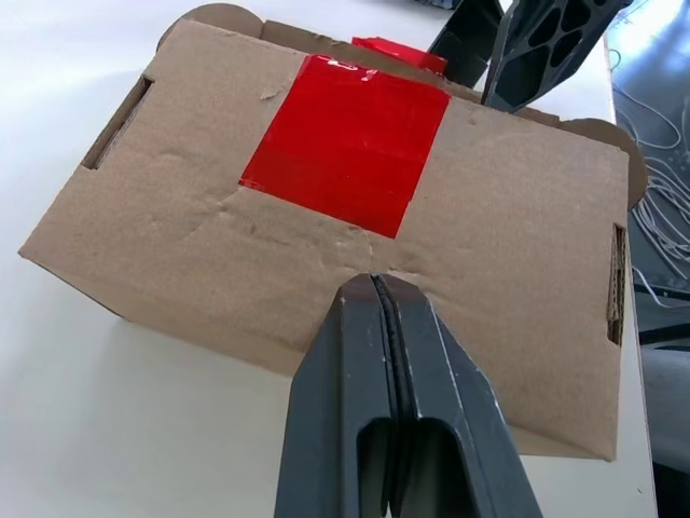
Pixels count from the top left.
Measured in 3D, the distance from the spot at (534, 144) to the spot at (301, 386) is 4 inches.
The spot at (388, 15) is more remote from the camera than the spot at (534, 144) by 5 inches.
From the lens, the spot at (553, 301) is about 4 inches away.
